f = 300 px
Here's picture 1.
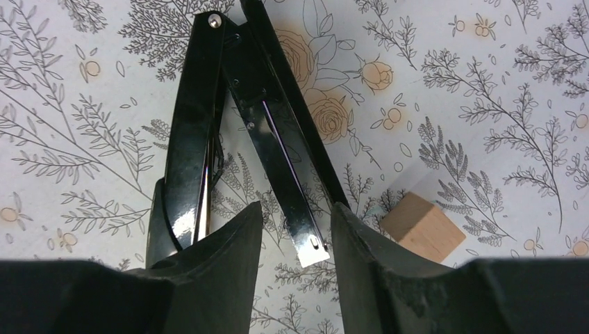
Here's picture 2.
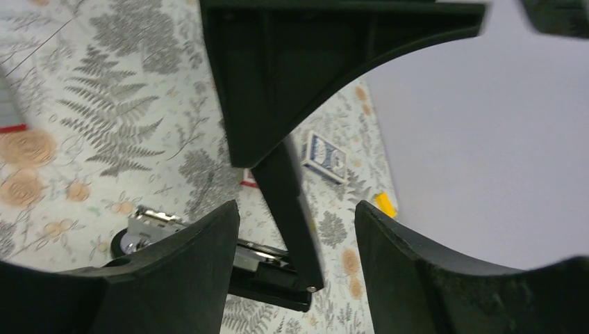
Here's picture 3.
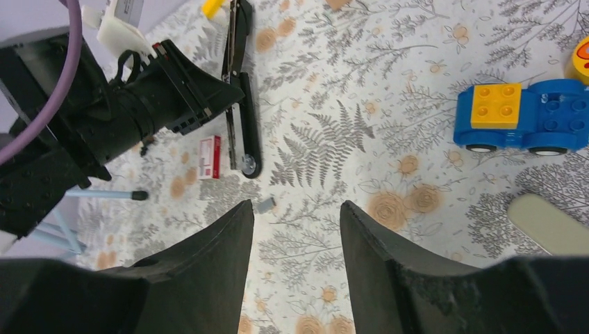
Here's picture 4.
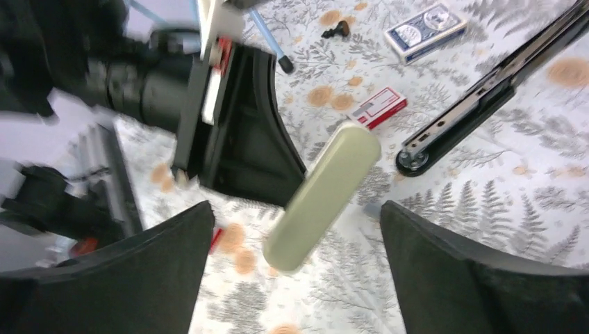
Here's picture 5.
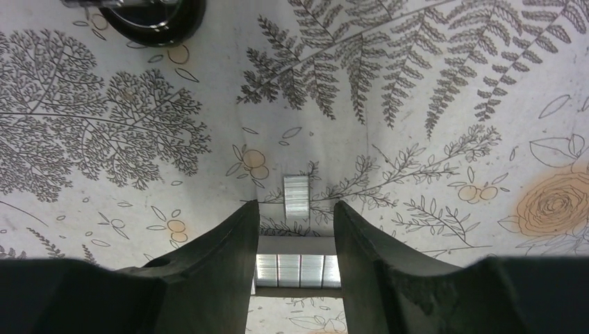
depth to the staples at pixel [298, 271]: 169 millimetres.
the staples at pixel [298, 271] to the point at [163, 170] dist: 89 millimetres.
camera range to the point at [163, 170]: 142 millimetres.
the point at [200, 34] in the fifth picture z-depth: 110 millimetres.
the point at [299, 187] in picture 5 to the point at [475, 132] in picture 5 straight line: 82 millimetres.
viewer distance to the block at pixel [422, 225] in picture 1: 166 millimetres.
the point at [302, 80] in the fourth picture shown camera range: 481 millimetres.
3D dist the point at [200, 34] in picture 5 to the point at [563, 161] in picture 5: 167 millimetres.
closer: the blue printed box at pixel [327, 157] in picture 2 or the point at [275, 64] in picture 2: The point at [275, 64] in picture 2.
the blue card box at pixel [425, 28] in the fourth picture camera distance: 402 millimetres.
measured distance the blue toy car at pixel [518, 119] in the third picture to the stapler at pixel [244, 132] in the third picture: 311 millimetres.
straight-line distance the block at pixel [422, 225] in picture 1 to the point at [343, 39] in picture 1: 114 millimetres.
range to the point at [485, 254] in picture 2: 499 millimetres.
